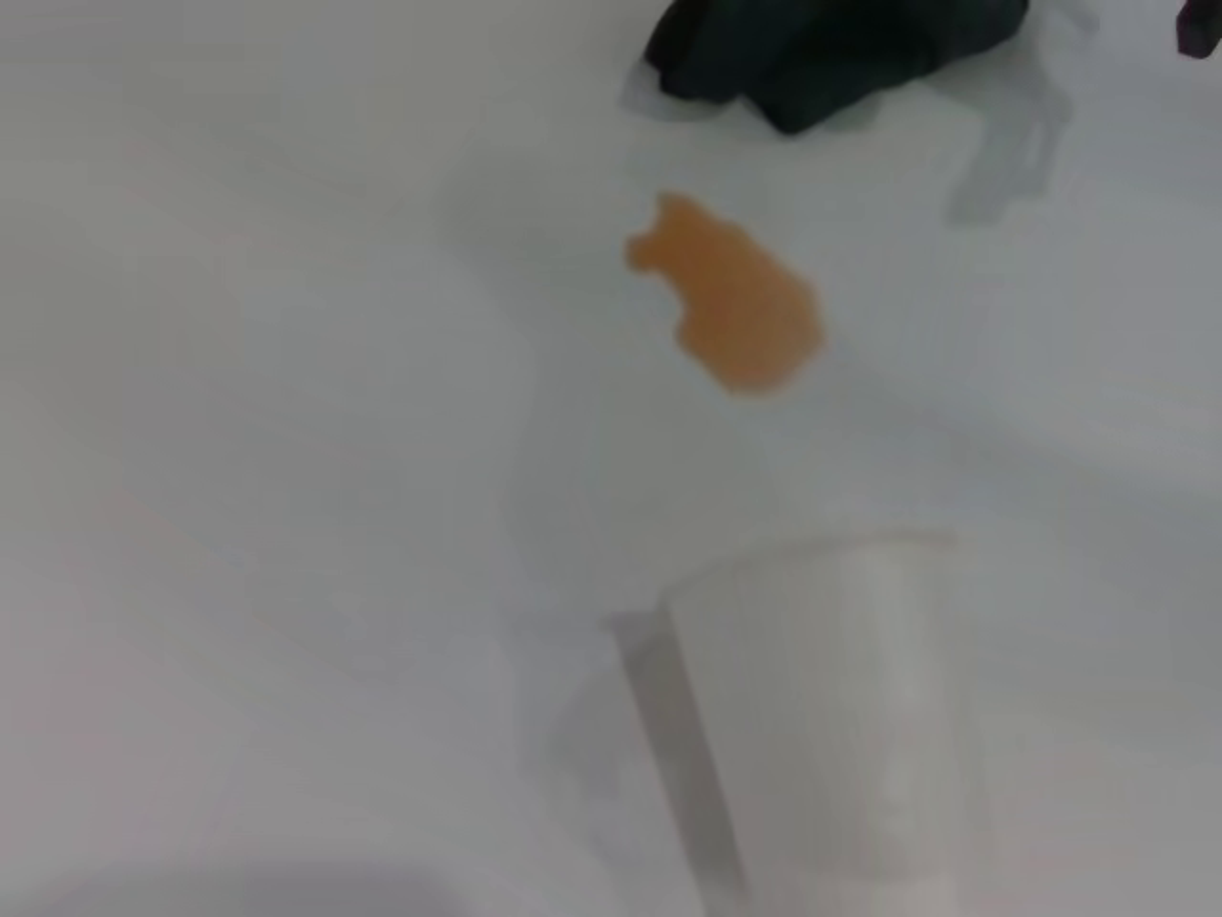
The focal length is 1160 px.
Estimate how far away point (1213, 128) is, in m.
0.42
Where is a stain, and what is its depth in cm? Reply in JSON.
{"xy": [753, 323], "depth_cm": 36.1}
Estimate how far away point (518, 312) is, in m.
0.35
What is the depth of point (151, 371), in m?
0.33
